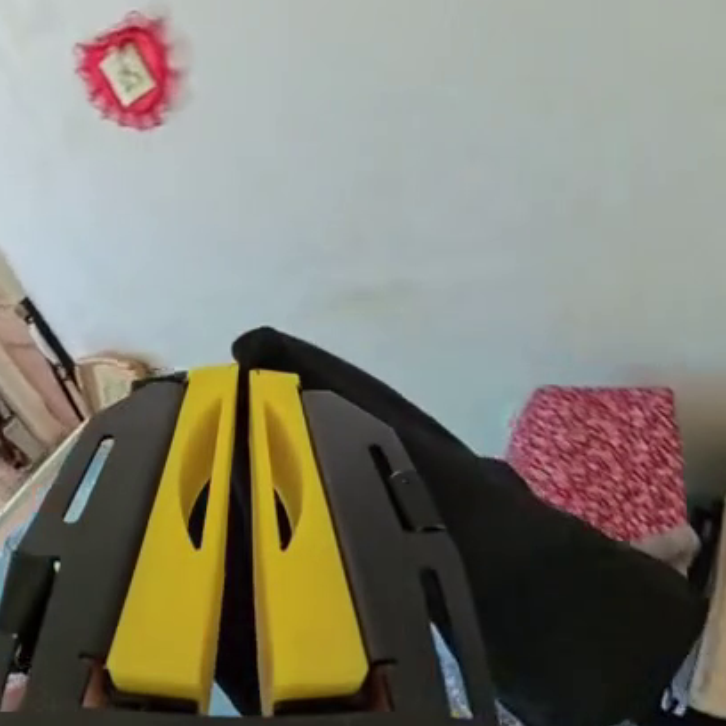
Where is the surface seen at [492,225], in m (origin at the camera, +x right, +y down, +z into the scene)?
(0.234, -0.240, 0.866)

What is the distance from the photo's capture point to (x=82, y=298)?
1496 millimetres

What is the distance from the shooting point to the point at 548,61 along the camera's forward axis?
660 mm

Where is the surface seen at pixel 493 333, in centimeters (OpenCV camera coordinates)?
(26.5, -5.9, 100.1)

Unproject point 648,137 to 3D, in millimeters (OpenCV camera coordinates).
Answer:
(448, -332, 669)

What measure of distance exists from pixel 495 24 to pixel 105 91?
85.5 cm

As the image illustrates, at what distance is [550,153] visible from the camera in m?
0.750

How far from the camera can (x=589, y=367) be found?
95.9 centimetres

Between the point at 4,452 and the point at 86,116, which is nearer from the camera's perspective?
the point at 86,116

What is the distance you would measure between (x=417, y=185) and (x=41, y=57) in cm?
98.1

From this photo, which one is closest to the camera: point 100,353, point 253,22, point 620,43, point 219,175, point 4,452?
point 620,43

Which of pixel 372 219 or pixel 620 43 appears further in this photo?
pixel 372 219

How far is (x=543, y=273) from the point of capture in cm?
88.2

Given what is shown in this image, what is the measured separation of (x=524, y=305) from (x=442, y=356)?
0.221 metres

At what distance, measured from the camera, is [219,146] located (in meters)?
0.962

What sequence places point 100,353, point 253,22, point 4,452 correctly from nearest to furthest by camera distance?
point 253,22 < point 100,353 < point 4,452

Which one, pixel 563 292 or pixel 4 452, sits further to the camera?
pixel 4 452

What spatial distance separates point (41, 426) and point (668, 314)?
3.263 meters

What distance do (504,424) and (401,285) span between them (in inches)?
15.72

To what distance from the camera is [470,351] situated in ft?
3.430

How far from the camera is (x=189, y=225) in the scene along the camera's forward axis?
1127mm

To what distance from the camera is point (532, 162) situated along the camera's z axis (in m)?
0.771

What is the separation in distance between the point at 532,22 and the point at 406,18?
195 mm
